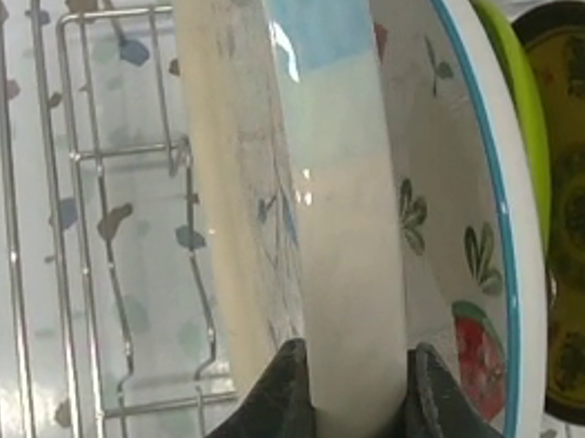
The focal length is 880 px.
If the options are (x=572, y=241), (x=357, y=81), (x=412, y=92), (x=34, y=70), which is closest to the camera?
(x=357, y=81)

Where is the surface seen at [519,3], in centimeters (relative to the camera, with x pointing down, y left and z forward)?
(-7.9, -8.4, 32.0)

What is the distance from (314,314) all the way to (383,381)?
0.54 inches

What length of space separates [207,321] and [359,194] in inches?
11.35

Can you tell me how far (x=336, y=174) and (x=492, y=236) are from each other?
0.335ft

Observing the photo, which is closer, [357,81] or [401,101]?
[357,81]

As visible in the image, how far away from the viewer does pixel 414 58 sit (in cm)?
21.7

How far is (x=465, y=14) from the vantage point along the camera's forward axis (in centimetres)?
20.2

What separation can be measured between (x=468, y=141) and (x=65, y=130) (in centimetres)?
25.1

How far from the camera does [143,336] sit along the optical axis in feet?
1.273

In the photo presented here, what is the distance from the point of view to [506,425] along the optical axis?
19.3cm

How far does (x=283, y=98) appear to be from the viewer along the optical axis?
0.106 metres

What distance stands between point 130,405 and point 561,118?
0.216 meters

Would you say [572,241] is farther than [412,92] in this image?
Yes

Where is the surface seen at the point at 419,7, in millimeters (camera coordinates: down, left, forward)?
(-51, -31, 211)

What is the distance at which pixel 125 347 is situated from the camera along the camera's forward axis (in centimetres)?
38.6

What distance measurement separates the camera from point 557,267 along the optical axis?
0.330 meters

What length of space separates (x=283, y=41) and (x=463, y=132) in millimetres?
107

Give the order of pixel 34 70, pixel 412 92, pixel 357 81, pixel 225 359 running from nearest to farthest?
1. pixel 357 81
2. pixel 412 92
3. pixel 225 359
4. pixel 34 70

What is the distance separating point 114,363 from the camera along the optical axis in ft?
1.265

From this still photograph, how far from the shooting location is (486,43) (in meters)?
0.200

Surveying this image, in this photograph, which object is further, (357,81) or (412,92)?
(412,92)

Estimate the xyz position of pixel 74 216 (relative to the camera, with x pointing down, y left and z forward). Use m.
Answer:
(-0.001, 0.096, 0.399)
